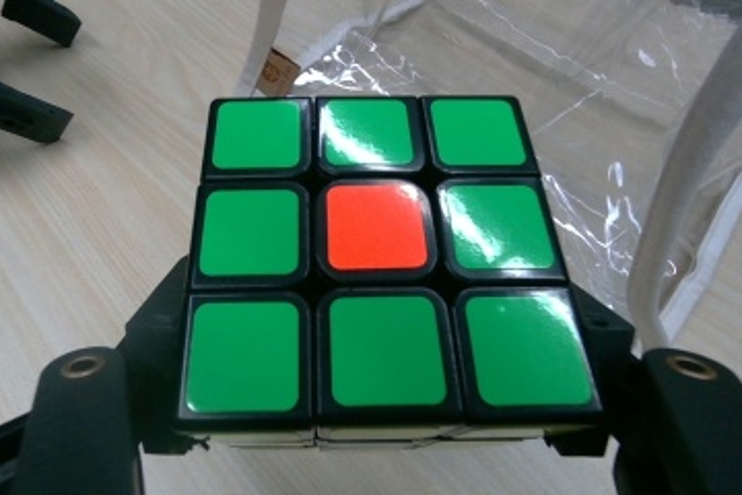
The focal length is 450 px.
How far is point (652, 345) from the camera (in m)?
0.203
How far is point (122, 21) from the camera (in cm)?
32.1
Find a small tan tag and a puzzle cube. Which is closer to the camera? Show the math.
Small tan tag: pixel (275, 71), depth ≈ 24.0 cm
Puzzle cube: pixel (382, 258), depth ≈ 6.1 cm
Comparison: 6.1 < 24.0
Closer to the camera: puzzle cube
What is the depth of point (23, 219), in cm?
23.1
